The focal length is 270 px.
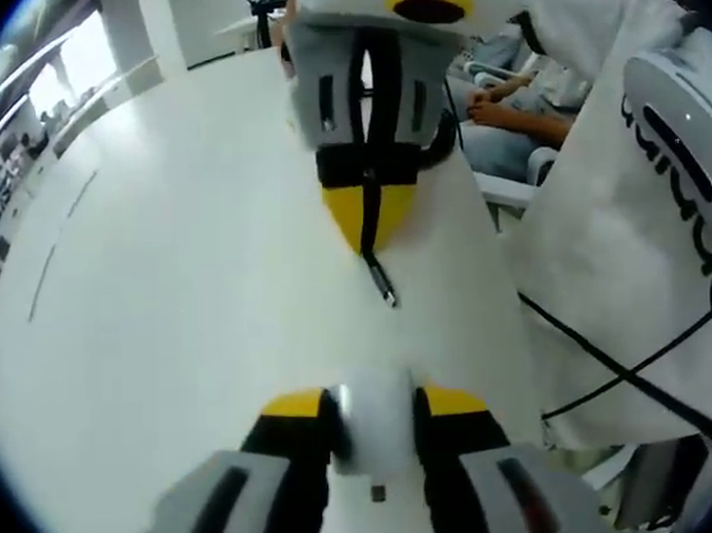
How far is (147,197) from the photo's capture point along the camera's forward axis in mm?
222

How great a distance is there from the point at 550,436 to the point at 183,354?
428 mm

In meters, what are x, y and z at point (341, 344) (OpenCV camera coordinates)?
(-0.008, 0.043, 0.144)

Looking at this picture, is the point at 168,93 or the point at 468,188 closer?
the point at 468,188

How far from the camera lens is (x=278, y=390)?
132mm

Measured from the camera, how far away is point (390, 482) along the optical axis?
104 mm

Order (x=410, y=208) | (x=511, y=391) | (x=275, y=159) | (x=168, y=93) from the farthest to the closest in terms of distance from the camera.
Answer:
(x=168, y=93) → (x=275, y=159) → (x=410, y=208) → (x=511, y=391)

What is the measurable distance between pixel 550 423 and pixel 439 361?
275 mm

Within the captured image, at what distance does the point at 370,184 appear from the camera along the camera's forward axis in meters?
0.144

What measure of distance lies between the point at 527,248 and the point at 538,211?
53 millimetres

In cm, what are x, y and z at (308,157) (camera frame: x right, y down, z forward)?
(-4.3, -9.7, 22.6)

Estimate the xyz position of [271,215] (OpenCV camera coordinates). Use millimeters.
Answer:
(-64, -38, 194)

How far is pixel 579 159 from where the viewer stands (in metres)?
0.201

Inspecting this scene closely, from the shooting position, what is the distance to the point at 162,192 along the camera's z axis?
0.731 ft

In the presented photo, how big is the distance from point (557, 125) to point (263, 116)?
2.316ft

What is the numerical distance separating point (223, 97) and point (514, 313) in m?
0.473

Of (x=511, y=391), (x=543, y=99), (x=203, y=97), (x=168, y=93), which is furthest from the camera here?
(x=543, y=99)

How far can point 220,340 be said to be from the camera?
14.7 cm

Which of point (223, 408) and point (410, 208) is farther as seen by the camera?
point (410, 208)

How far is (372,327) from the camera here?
0.148 m

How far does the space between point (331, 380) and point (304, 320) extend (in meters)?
0.038

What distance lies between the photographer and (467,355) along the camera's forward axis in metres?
0.136

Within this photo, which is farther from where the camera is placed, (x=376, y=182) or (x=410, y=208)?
(x=410, y=208)
